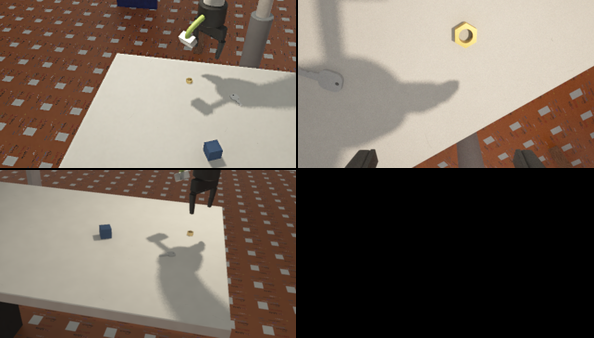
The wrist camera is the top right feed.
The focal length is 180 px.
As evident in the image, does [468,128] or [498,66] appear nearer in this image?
[498,66]

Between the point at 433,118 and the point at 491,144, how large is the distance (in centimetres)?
135.3

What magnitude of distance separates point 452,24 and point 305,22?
0.133 meters

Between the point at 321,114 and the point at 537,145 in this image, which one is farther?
the point at 537,145

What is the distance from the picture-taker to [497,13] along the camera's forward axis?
6.37 inches

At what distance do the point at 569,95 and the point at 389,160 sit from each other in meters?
1.349

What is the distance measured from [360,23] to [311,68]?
0.241 feet

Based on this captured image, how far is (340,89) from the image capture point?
0.192 m

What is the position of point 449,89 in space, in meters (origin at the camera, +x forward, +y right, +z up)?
(0.198, 0.004, -0.006)

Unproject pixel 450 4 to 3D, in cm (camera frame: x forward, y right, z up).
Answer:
(15.8, 0.4, 7.0)

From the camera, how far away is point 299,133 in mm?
225

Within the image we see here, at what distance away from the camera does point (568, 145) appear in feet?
4.780

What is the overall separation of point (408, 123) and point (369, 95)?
0.180 ft

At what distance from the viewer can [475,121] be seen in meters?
0.219

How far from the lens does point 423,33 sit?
0.556ft

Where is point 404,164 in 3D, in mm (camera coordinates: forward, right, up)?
(253, -58, -112)

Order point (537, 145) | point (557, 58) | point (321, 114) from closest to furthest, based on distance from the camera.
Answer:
point (557, 58), point (321, 114), point (537, 145)

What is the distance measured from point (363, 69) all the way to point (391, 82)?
3.1 cm

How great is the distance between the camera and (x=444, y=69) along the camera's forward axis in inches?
7.36

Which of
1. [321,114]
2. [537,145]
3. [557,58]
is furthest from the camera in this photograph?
[537,145]

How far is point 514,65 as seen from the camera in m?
0.185

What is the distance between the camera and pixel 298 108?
8.15 inches
